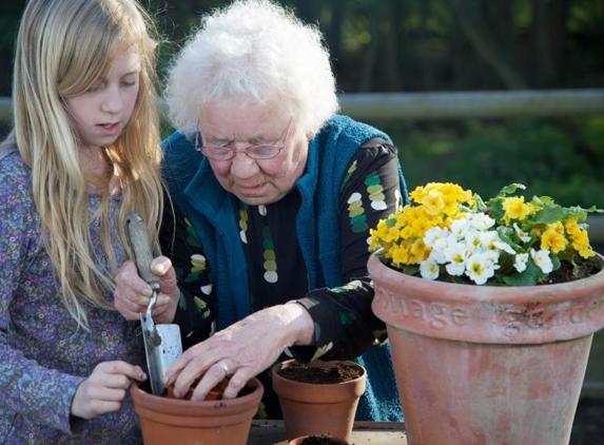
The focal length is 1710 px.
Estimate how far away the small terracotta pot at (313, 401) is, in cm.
240.5
